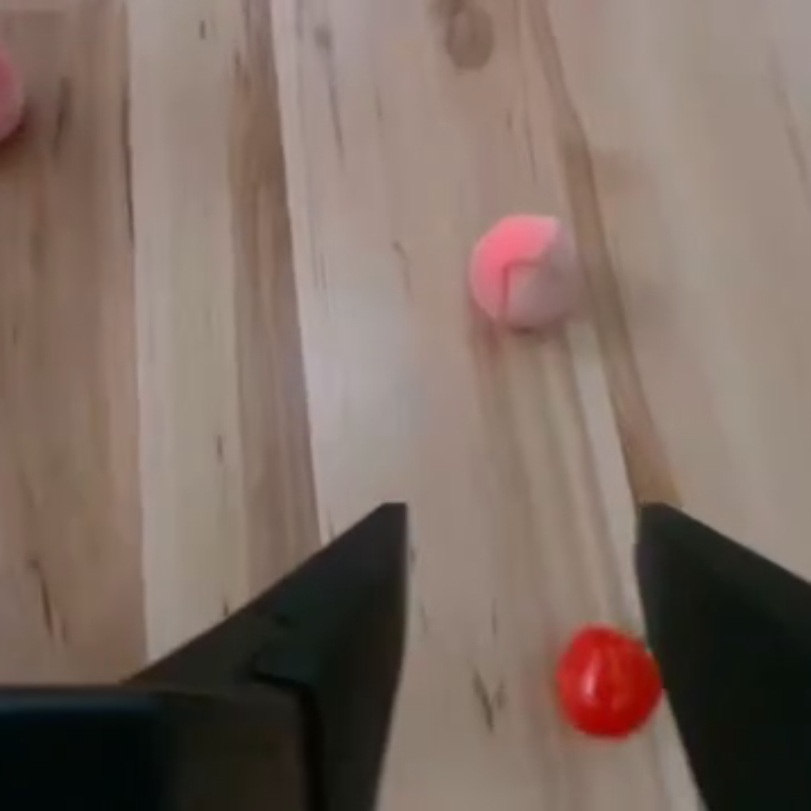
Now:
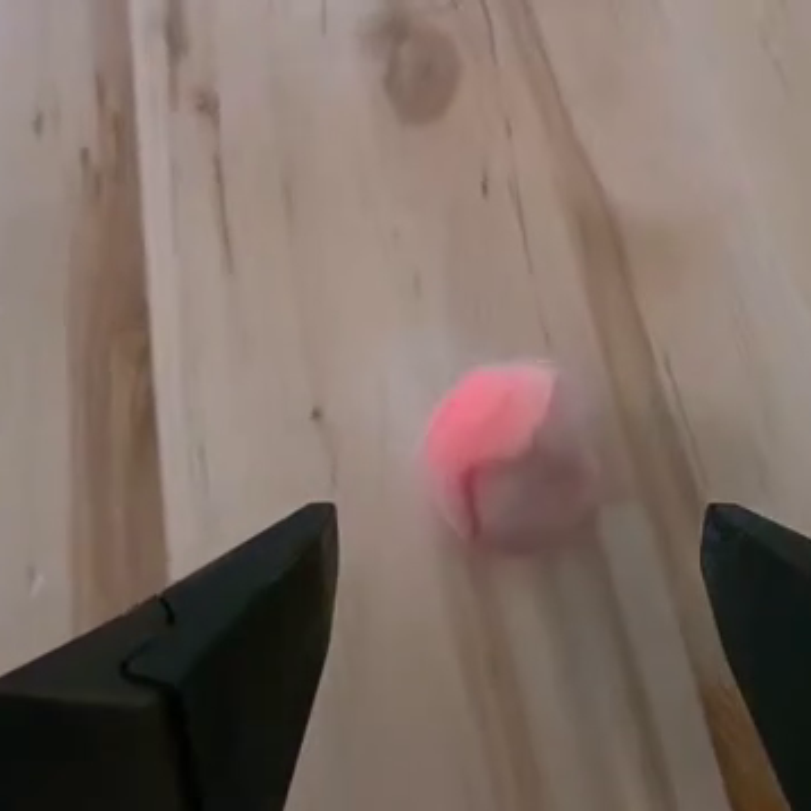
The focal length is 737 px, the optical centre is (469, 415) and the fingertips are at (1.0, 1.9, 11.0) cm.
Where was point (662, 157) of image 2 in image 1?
[620, 115]
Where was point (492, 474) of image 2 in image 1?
[518, 271]
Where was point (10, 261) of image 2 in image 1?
[186, 123]
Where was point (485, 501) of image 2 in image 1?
[513, 285]
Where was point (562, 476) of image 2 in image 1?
[558, 280]
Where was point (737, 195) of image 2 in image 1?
[663, 145]
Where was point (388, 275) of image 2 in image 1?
[444, 167]
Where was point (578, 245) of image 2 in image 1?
[564, 163]
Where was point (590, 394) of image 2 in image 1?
[565, 252]
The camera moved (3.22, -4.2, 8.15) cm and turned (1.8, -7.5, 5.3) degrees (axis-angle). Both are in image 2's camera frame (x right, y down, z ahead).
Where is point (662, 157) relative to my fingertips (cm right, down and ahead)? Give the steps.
Same point in image 1: (620, 115)
Lens distortion: small
Corrected for the turn = (620, 115) rotated by (-1.8, 7.5, -5.3) degrees = (693, 115)
Disparity in y = 115 - 157 = -42 px
Pixels from centre = 115 - 415 = -300 px
Depth = (focal length * move down - pixels from centre * move ahead) / disparity = (737 * (-4.2) - (-300) * 8.15) / (-42) = (-3095.4 - (-2445)) / (-42) = -650.4 / (-42) = 15.5 cm
Right of the camera = (x - centre x) * depth / focal length = (662 - 469) * 15.5 / 737 = 4.1 cm
Down from the camera = (y - centre y) * depth / focal length = (157 - 415) * 15.5 / 737 = -5.4 cm
From the fingertips = (right, down, depth) - fingertips = (4.1, -5.4, 15.5) - (1.0, 1.9, 11.0) = (3.1, -7.3, 4.5) cm
Between the fingers? no
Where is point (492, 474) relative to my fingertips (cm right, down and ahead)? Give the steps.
Same point in image 1: (518, 271)
Lens distortion: small
Corrected for the turn = (518, 271) rotated by (-1.8, 7.5, -5.3) degrees = (603, 284)
Disparity in y = 284 - 474 = -190 px
Pixels from centre = 284 - 415 = -131 px
Depth = (focal length * move down - pixels from centre * move ahead) / disparity = (737 * (-4.2) - (-131) * 8.15) / (-190) = (-3095.4 - (-1067.65)) / (-190) = -2027.75 / (-190) = 10.7 cm
Right of the camera = (x - centre x) * depth / focal length = (492 - 469) * 10.7 / 737 = 0.3 cm
Down from the camera = (y - centre y) * depth / focal length = (474 - 415) * 10.7 / 737 = 0.9 cm
From the fingertips = (right, down, depth) - fingertips = (0.3, 0.9, 10.7) - (1.0, 1.9, 11.0) = (-0.7, -1.0, -0.3) cm
Between the fingers? maybe
